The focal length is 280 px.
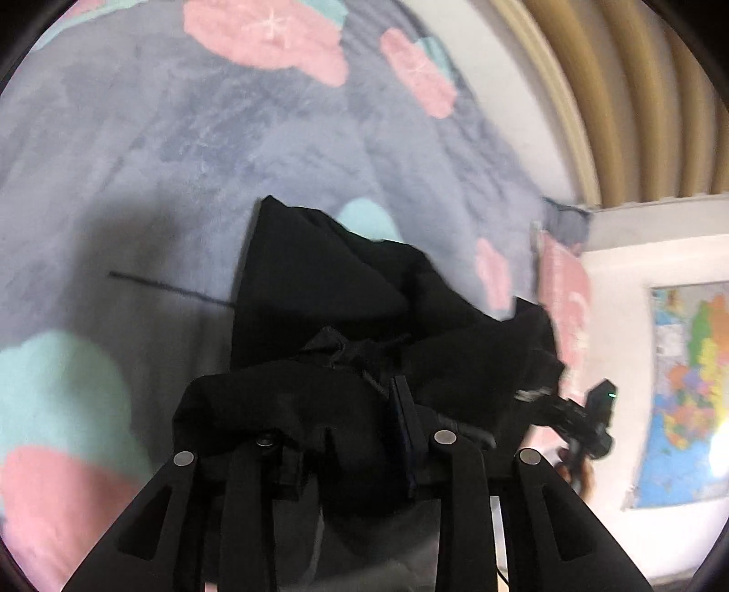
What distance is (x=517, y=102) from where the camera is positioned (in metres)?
0.472

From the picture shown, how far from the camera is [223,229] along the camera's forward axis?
0.165 metres

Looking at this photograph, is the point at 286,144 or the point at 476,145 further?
the point at 476,145

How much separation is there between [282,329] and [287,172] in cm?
12.4

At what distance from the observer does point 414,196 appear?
0.317m

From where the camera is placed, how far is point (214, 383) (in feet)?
0.339

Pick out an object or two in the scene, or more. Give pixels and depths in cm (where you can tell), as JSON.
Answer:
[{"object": "grey bed cover", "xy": [182, 137], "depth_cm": 14.1}, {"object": "large black garment", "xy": [328, 292], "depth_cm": 19.5}, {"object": "wall map", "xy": [688, 392]}]

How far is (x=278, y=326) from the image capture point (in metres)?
0.177

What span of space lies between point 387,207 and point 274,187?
0.128m

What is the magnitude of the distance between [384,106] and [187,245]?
301mm

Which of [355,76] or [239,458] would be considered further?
[355,76]

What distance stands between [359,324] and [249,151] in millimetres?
157

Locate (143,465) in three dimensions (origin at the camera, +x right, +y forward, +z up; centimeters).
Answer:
(-12.9, 11.5, -9.3)

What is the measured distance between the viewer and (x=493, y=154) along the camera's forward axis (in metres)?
0.522

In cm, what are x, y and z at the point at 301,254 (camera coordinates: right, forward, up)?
(-3.8, 19.0, 4.0)

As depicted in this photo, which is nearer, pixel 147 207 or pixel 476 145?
pixel 147 207

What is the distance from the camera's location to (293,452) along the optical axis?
79mm

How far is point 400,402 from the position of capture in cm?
9.9
